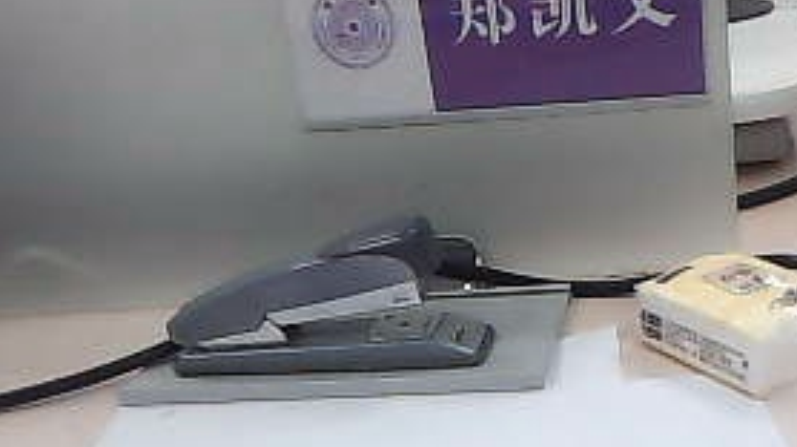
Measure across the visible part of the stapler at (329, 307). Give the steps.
Physical size ≈ 5.2 cm
Edges: (327, 245), (332, 371)
Apparent size = √((332 - 327)² + (371 - 245)²) = 126 px
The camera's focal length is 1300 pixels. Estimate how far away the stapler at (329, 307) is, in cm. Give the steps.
Distance from the camera = focal length · physical size / apparent size = 1300 · 5.2 / 126 = 53.7 cm
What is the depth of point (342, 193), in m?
0.602
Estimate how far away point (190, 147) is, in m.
0.600
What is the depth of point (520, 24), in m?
0.554
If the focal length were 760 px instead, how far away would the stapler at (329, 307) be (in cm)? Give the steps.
Distance from the camera = focal length · physical size / apparent size = 760 · 5.2 / 126 = 31.4 cm
